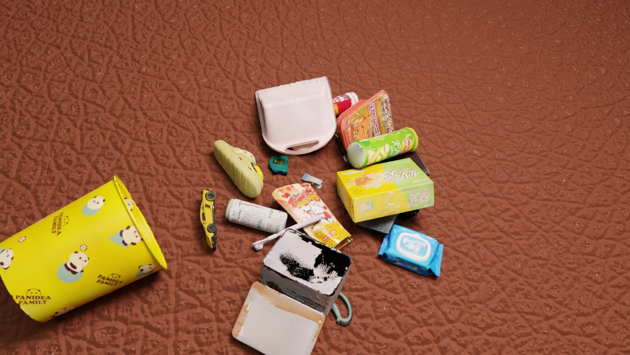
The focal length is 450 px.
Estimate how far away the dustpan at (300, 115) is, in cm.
127.3
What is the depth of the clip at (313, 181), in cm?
121.4
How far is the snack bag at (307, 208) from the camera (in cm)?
112.8
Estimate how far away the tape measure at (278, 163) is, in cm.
122.2
